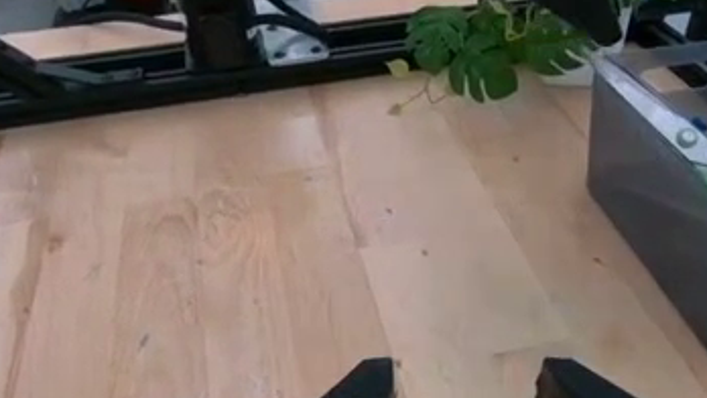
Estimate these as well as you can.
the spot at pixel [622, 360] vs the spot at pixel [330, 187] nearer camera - the spot at pixel [622, 360]
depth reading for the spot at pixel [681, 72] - 445 mm
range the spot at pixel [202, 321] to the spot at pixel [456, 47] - 282 mm
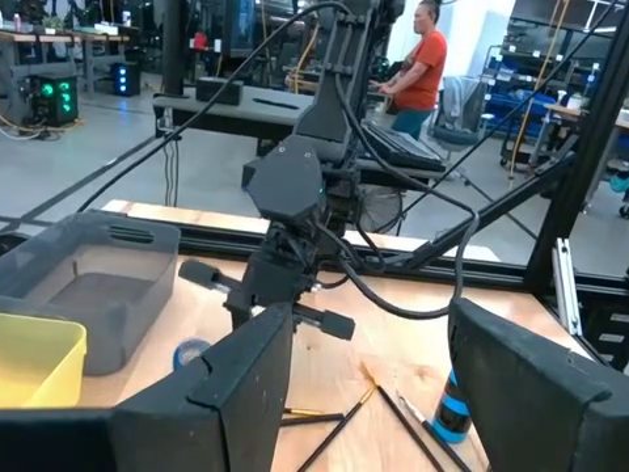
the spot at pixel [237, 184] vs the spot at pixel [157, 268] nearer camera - the spot at pixel [157, 268]
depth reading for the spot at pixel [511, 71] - 4635 mm
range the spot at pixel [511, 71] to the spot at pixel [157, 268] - 5095 mm
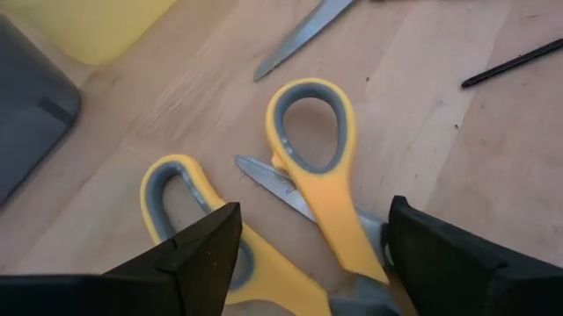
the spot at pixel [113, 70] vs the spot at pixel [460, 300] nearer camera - the spot at pixel [460, 300]
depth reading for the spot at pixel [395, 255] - 96 mm
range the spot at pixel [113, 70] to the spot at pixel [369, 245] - 140 mm
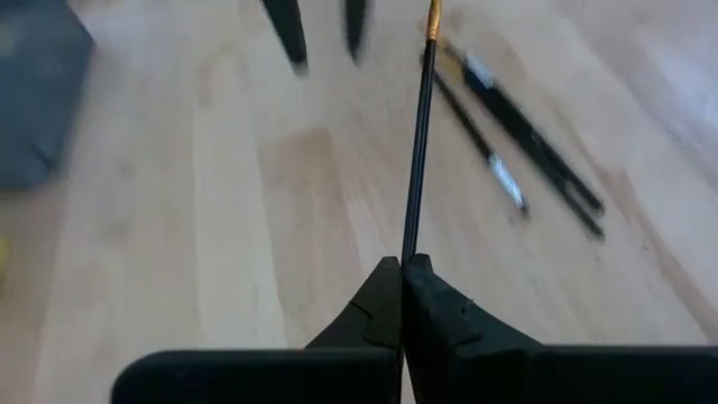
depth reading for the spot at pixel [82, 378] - 192 mm
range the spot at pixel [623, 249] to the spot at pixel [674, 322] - 37 mm
